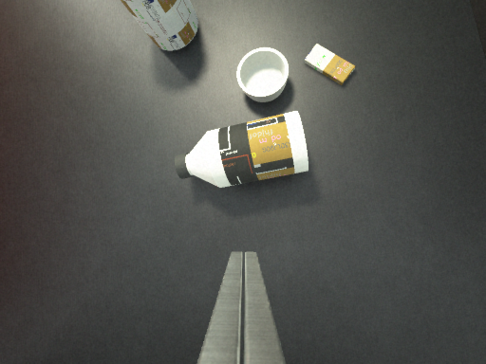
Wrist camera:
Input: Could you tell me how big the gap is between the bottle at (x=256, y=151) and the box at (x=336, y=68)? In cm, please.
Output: 7.5
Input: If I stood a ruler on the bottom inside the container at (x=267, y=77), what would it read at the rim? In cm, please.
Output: 2.4
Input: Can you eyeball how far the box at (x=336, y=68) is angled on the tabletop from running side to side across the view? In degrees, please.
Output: 38
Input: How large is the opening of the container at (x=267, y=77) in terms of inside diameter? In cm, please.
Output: 5.6
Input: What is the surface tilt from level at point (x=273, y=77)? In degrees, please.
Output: 0
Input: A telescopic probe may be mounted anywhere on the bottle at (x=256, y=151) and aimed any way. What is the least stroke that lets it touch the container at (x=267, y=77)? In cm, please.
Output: 3.3
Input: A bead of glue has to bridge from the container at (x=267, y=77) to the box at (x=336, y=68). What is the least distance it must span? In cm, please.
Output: 2.7
